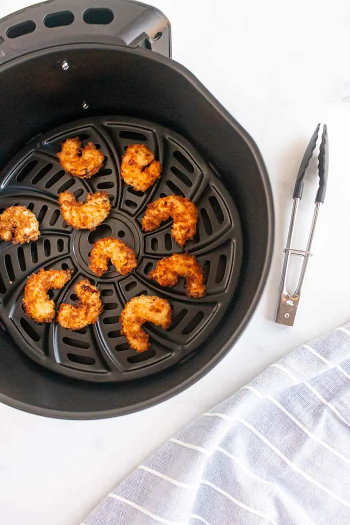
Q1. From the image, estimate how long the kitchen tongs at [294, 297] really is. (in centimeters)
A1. Approximately 16.7 centimeters.

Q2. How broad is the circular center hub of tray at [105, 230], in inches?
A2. Approximately 2.5 inches.

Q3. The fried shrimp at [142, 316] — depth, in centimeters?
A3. Approximately 60.2 centimeters.

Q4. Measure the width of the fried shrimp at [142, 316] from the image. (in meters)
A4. Approximately 0.041 meters.

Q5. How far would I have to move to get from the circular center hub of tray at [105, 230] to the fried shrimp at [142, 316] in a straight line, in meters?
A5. Approximately 0.095 meters.

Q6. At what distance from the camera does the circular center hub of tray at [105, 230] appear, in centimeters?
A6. Approximately 64.7 centimeters.

